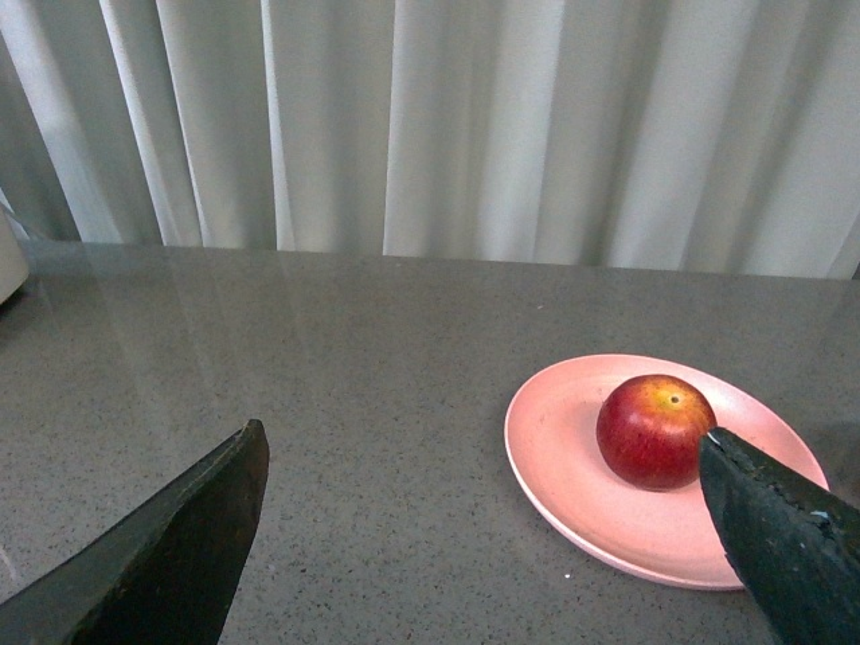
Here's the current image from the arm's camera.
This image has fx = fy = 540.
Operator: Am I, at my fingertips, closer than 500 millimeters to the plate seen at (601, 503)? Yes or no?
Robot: yes
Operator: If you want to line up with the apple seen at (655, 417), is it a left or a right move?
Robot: right
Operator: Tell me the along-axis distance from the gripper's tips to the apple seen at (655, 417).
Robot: 203 millimeters
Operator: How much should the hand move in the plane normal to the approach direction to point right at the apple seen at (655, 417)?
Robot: right 142 millimeters and down 159 millimeters
